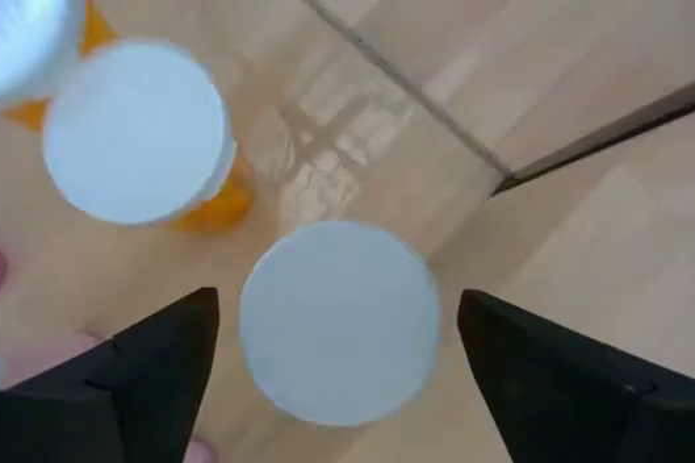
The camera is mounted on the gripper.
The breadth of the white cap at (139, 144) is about 45 millimetres.
